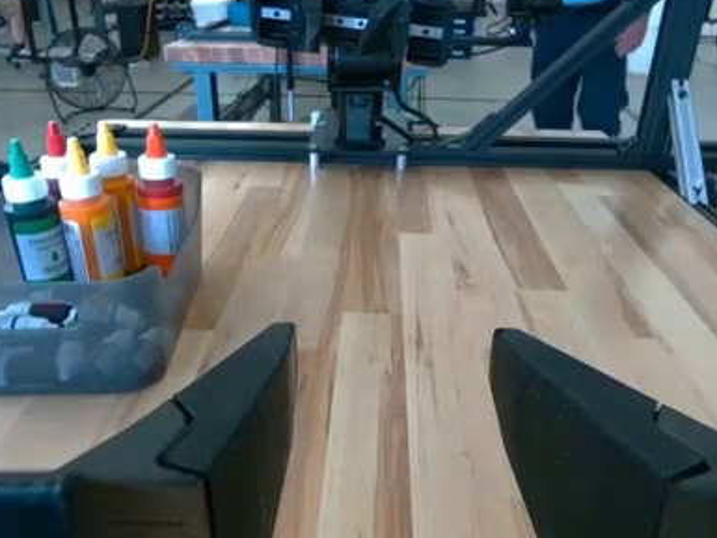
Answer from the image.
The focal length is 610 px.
What depth would a depth sensor at the camera report for point <146, 62>?
1) 306.0 centimeters 2) 439.4 centimeters
2)
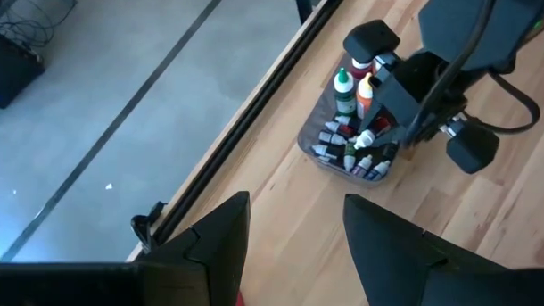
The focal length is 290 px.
What depth would a depth sensor at the camera report for point <195, 105>?
1) 374.5 centimeters 2) 172.8 centimeters
2)
